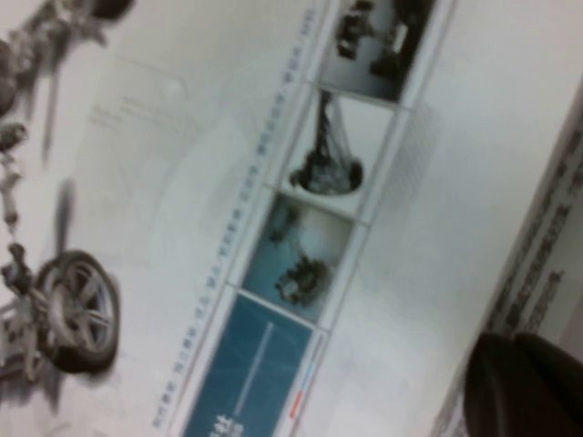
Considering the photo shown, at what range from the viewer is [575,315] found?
12.9 cm

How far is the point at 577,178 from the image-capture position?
0.423 ft

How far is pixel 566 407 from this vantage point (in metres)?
0.090

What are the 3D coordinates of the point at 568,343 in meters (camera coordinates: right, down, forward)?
(0.065, 0.026, 0.130)

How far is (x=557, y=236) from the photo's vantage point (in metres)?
0.130

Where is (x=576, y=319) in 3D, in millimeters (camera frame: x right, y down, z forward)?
(66, 21, 129)

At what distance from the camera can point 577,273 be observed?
0.424 feet

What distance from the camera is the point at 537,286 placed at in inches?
5.18

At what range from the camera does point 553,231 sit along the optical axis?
0.131 metres

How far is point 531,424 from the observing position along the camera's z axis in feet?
0.269

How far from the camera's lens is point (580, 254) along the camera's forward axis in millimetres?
129

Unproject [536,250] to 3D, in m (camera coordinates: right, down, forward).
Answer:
(0.058, 0.005, 0.131)
